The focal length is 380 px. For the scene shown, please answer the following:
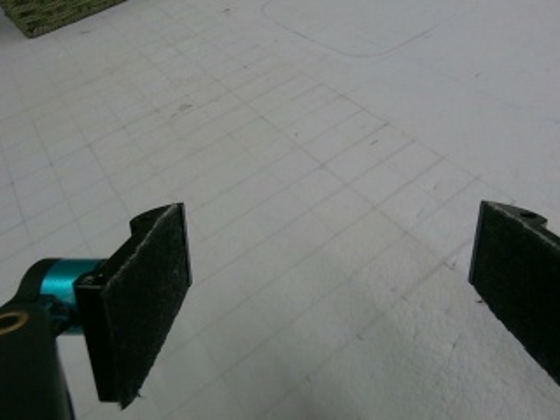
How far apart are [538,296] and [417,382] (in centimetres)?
6.4

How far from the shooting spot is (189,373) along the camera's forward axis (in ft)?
0.46

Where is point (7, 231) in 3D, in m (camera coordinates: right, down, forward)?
(-0.144, 0.012, 0.203)

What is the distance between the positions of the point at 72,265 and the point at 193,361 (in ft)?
0.27

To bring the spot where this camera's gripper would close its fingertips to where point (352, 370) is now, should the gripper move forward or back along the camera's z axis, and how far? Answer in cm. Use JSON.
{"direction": "forward", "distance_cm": 2.1}

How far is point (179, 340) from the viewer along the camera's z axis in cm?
14.9

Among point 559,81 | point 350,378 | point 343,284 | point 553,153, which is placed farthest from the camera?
point 559,81

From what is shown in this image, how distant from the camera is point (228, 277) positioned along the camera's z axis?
165 mm

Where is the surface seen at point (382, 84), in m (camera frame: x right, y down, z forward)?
(0.064, -0.078, 0.236)

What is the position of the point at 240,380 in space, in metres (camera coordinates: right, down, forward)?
(-0.014, 0.061, 0.136)

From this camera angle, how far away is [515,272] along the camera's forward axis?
0.08 m

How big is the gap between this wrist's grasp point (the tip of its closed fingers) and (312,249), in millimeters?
56

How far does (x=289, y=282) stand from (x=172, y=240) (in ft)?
0.25

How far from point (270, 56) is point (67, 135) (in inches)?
5.88

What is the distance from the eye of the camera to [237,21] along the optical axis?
12.79 inches

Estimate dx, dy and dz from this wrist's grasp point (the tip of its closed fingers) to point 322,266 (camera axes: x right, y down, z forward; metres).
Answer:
(0.007, 0.016, 0.049)

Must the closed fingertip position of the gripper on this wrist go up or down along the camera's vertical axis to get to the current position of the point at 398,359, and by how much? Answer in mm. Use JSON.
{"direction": "down", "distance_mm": 44}

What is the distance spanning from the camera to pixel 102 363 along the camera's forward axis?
66mm

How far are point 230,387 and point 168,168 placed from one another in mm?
127

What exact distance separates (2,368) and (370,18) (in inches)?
12.37

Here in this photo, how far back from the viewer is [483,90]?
0.716ft

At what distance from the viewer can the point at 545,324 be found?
75 millimetres

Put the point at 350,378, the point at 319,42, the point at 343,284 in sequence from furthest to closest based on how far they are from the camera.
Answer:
the point at 319,42 → the point at 343,284 → the point at 350,378

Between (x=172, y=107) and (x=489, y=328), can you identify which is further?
(x=172, y=107)

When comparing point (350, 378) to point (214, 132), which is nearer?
point (350, 378)

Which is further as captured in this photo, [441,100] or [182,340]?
[441,100]

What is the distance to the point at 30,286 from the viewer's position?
73mm
